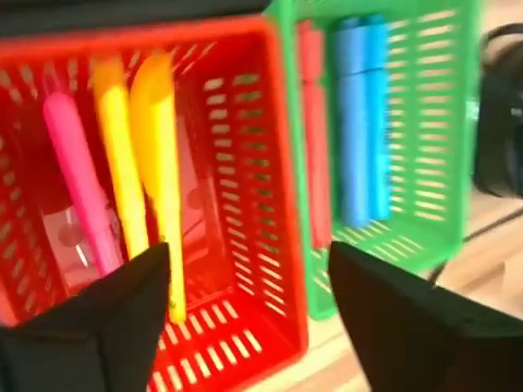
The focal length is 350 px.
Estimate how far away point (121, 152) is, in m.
0.130
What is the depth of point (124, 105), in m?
0.122
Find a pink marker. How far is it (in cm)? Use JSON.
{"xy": [67, 132], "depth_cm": 12.0}
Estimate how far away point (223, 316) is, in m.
0.190
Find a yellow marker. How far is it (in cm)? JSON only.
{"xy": [154, 126], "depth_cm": 12.7}
